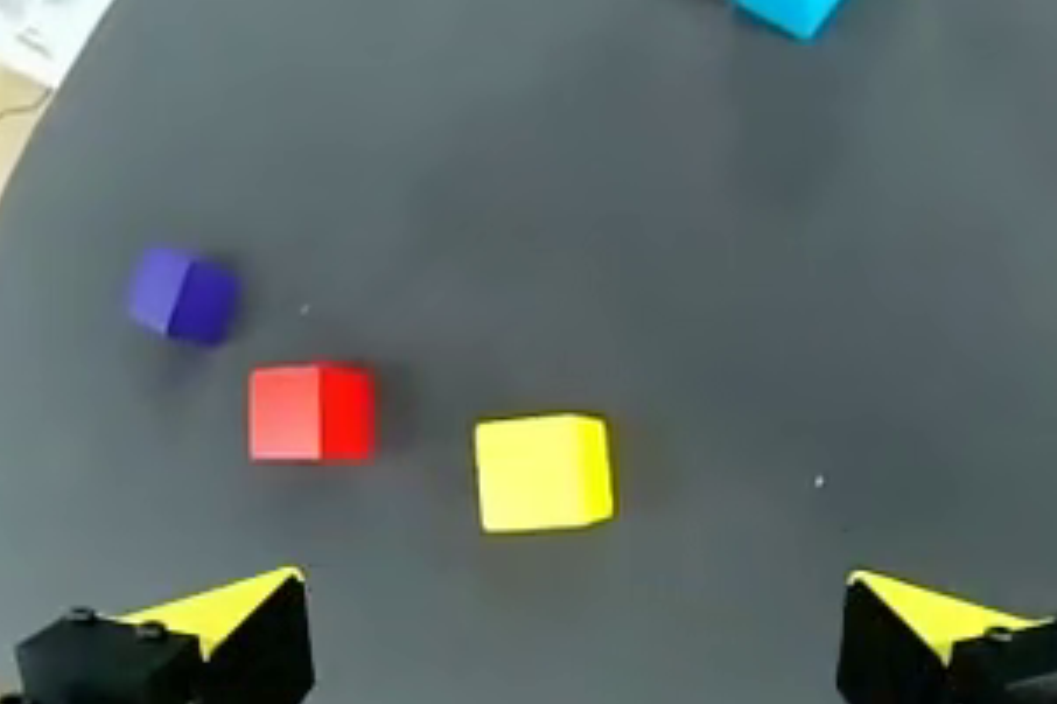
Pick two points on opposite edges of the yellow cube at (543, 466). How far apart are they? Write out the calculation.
Real size ≈ 3.1 cm
Edge pixels: (540, 415), (548, 530)
Size in the image = √((548 − 540)² + (530 − 415)²) = 115 px
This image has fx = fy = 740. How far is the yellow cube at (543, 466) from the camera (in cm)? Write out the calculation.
Distance = focal length × real size / size in the image = 740 × 3.1 / 115 = 19.9 cm
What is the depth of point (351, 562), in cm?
23.8
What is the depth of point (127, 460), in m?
0.279
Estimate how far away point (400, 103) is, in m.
0.266
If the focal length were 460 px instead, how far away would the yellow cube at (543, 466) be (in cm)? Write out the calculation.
Distance = focal length × real size / size in the image = 460 × 3.1 / 115 = 12.4 cm
